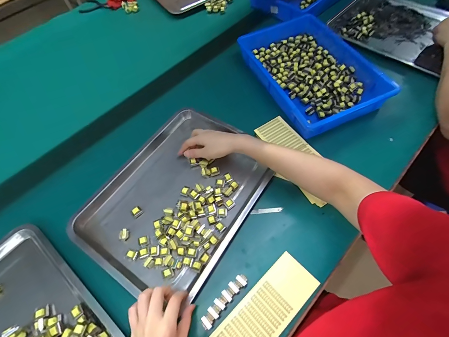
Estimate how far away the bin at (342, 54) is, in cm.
62.2
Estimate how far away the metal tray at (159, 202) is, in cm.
51.3
